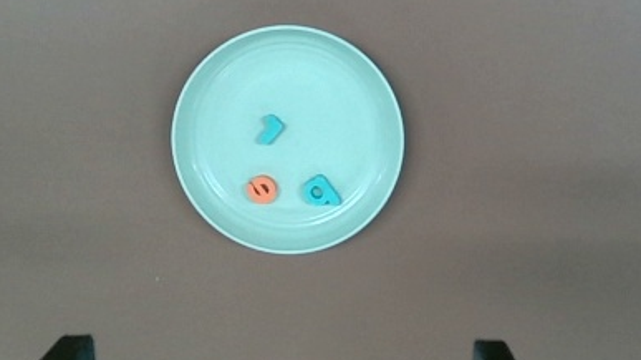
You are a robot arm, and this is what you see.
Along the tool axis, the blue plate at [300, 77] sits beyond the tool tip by 40.5cm.
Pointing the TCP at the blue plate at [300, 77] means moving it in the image up.
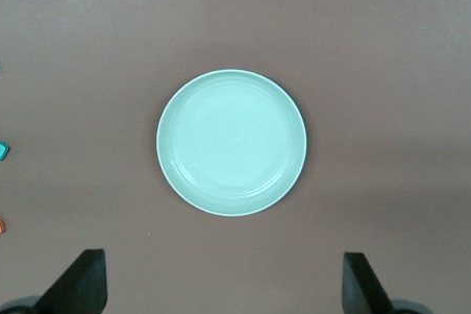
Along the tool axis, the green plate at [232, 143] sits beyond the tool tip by 39.2cm.
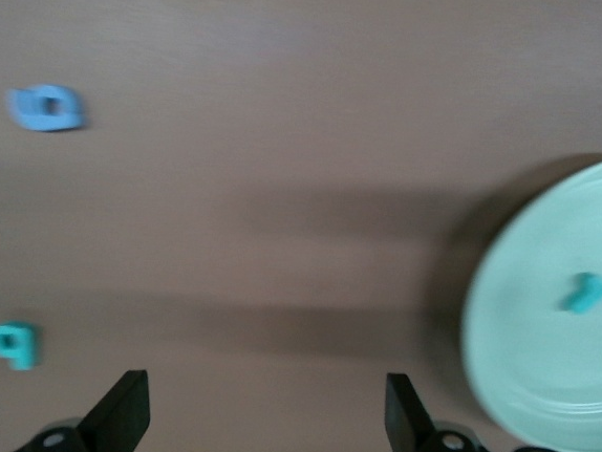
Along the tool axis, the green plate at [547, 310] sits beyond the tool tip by 9.3cm.
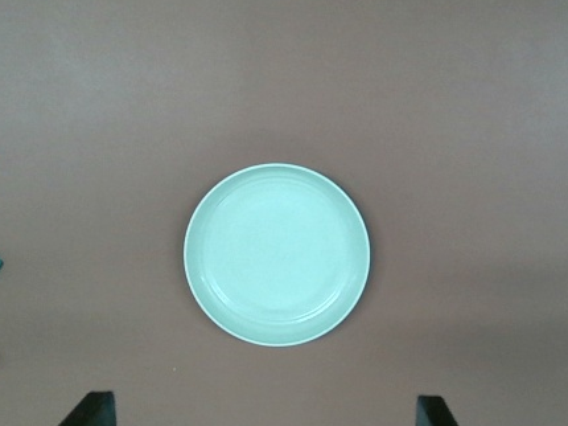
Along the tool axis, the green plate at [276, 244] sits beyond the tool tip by 40.4cm.
